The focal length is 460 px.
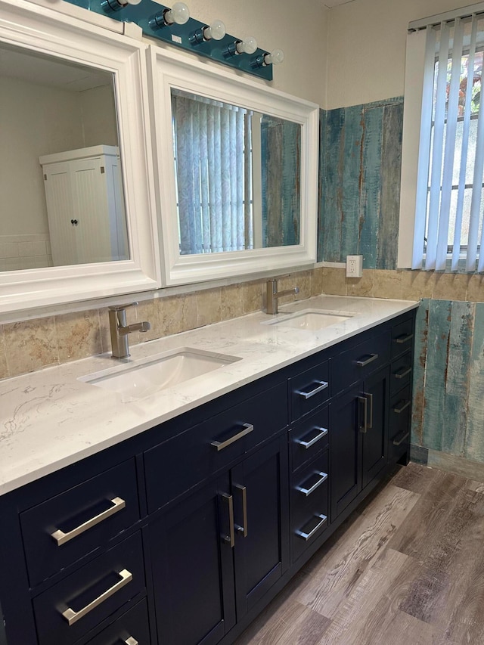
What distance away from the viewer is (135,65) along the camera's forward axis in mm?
1517

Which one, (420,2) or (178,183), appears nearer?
(178,183)

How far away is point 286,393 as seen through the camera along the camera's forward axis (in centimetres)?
151

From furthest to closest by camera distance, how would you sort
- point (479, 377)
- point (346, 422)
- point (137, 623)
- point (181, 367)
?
1. point (479, 377)
2. point (346, 422)
3. point (181, 367)
4. point (137, 623)

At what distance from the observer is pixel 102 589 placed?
0.97 metres

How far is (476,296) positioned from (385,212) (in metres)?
0.62

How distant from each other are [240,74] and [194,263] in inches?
33.3

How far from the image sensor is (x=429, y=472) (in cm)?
248

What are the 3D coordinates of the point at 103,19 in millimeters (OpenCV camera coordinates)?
(-418, -919, 1403)

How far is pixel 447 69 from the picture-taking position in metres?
2.12

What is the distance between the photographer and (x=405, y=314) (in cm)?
233

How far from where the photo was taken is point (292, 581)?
1.75 metres

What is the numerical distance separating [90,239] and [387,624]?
1.61m

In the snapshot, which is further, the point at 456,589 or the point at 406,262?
the point at 406,262

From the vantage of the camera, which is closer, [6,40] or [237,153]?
[6,40]

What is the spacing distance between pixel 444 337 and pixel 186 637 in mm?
1814

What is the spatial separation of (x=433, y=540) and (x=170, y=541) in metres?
1.34

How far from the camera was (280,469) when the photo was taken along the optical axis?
1524mm

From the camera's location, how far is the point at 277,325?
2.04 metres

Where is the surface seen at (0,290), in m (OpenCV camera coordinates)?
(-0.65, -0.09, 1.25)

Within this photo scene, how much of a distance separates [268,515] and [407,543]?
823mm

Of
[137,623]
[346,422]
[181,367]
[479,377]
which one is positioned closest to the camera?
[137,623]

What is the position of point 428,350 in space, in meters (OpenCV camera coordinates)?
(0.98, 0.15, 2.44)
